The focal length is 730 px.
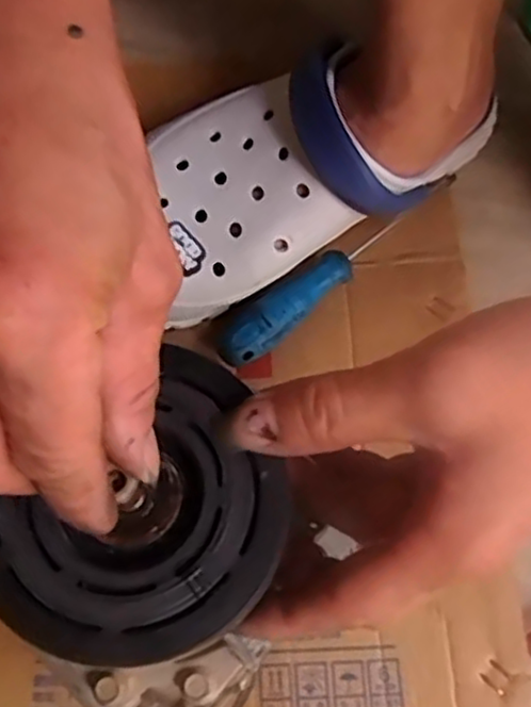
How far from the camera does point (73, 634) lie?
0.21 meters

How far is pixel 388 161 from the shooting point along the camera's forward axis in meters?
0.40

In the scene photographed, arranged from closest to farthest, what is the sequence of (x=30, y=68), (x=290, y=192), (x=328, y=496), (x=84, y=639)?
1. (x=30, y=68)
2. (x=84, y=639)
3. (x=328, y=496)
4. (x=290, y=192)

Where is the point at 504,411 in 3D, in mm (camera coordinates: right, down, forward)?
(66, 16, 201)

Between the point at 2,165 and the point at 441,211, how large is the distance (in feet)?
1.27

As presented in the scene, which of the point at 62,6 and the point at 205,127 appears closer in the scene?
the point at 62,6

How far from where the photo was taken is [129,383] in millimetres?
196

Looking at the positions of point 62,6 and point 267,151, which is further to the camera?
point 267,151

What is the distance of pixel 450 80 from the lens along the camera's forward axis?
367 mm

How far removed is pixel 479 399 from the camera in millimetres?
200

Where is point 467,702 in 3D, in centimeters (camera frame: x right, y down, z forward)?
(10.2, 17.6, 35.6)

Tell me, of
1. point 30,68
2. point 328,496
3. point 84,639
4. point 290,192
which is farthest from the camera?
point 290,192

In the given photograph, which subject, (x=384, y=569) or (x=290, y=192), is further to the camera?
(x=290, y=192)

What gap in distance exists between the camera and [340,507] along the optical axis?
10.80 inches

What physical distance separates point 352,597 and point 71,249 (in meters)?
0.13

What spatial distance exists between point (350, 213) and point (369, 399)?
0.761ft

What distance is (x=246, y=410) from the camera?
0.23m

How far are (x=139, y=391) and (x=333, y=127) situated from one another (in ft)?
0.82

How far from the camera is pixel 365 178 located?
1.337ft

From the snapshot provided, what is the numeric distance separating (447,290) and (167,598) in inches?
11.78

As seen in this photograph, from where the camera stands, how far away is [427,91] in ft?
1.22

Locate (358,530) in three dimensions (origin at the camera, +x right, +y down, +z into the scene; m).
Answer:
(0.035, 0.066, 0.268)

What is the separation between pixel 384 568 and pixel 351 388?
2.18 inches
